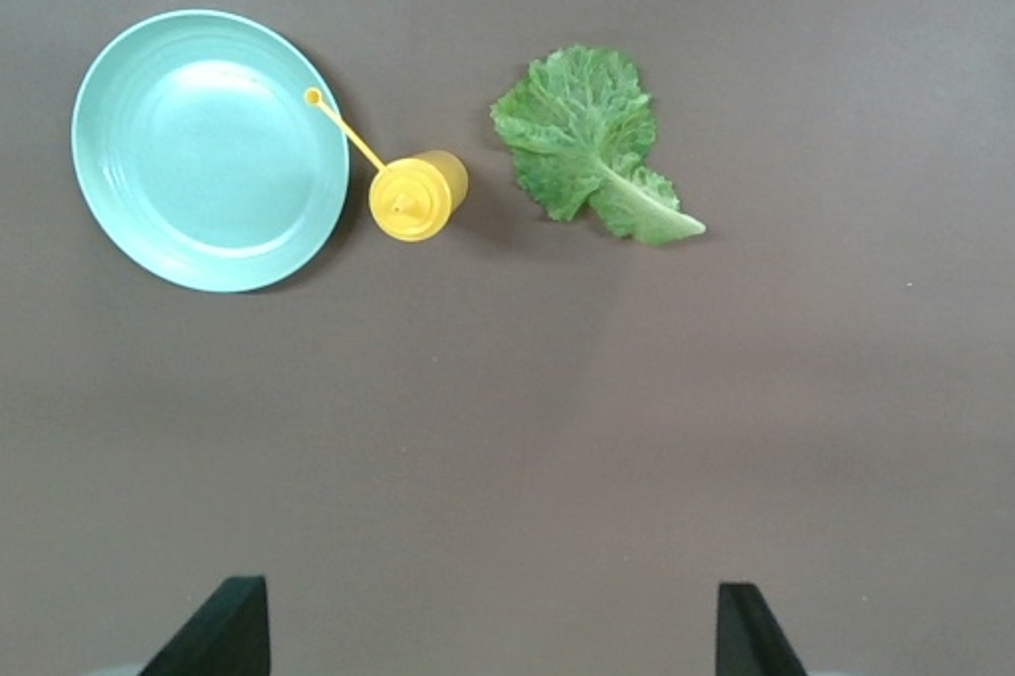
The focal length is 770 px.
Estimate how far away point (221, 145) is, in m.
0.567
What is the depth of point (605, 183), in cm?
56.0
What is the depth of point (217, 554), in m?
0.653
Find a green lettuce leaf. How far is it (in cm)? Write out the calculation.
Location: (573, 119)
Edge pixels: (549, 59), (624, 236)
Apparent span = √((624 - 549)² + (236 - 59)²) = 192 px
Physical span ≈ 13.9 cm
Distance from the camera = focal length · physical span / apparent span = 770 · 13.9 / 192 = 55.7 cm
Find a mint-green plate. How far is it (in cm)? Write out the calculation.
Location: (213, 173)
Edge pixels: (210, 10), (210, 290)
Apparent span = 290 - 10 = 280 px
Physical span ≈ 19.9 cm
Distance from the camera = focal length · physical span / apparent span = 770 · 19.9 / 280 = 54.7 cm
